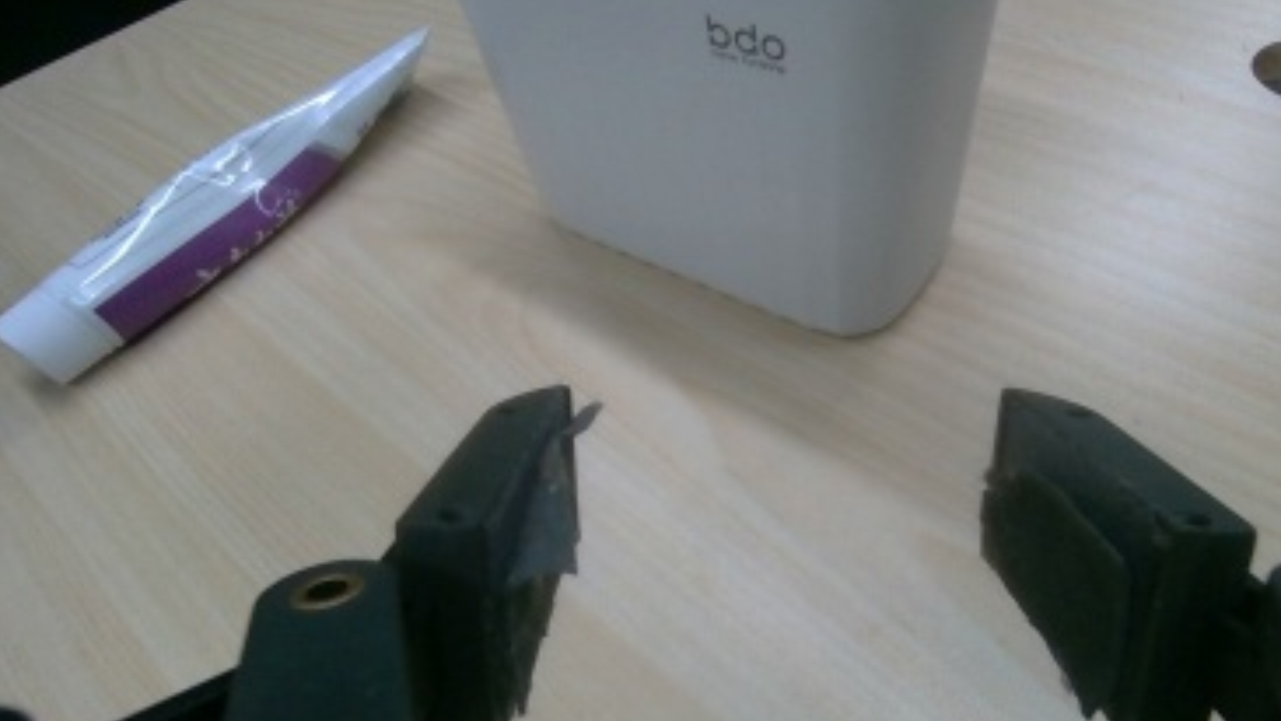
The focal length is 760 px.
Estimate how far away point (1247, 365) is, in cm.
21.8
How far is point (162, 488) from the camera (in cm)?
23.5
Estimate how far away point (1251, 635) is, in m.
0.07
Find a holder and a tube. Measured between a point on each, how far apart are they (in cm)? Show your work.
Holder: at (743, 141), depth ≈ 19.5 cm
Tube: at (208, 215), depth ≈ 27.6 cm
Difference in the image plane ≈ 19.2 cm
Depth difference = 27.6 - 19.5 = 8.1 cm
Straight-line distance = √(difference in the image plane² + depth difference²) = √(19.2² + 8.1²) = 20.8 cm
